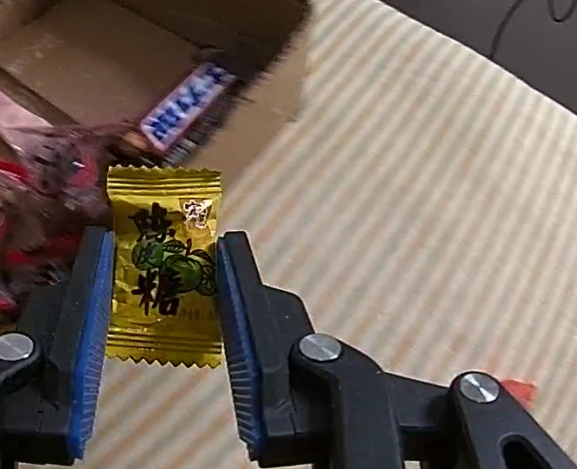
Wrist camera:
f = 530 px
Q1. which of the spot at pixel (14, 410) and the spot at pixel (249, 167) does the camera see from farther away
A1. The spot at pixel (249, 167)

Q2. camera to the spot at pixel (459, 39) distance pls
Roughly is fine.
A2. 614 mm

Q3. So is the spot at pixel (9, 377) further from the camera than 44 mm, would you say?
A3. Yep

Q4. distance from camera to the spot at pixel (395, 260)? Roughly is fine.
A4. 224 mm

Q5. Find the real distance, not the image one, between the spot at pixel (459, 39) and the spot at pixel (118, 150). Roughly is fine.
A5. 536 mm

Q6. The spot at pixel (187, 244) — depth? Roughly is fine.
A6. 122 mm

Q7. How much distance separates the camera from the spot at pixel (118, 150)? Roughly is fine.
A7. 210 mm

Q8. Find the distance between the spot at pixel (249, 167) and the spot at pixel (14, 410). Roughly is fine.
A8. 177 mm

